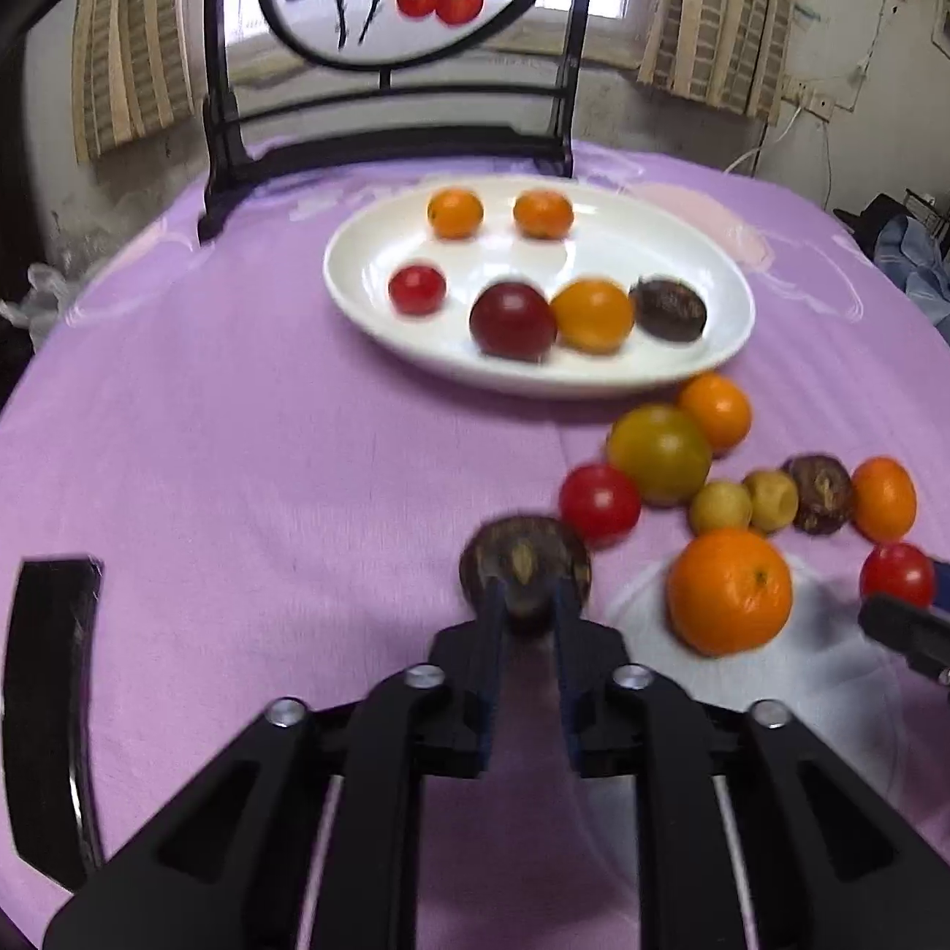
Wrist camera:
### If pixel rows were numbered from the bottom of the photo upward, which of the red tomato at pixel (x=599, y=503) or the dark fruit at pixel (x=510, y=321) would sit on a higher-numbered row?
The dark fruit

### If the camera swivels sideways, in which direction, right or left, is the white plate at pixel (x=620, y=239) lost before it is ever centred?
Left

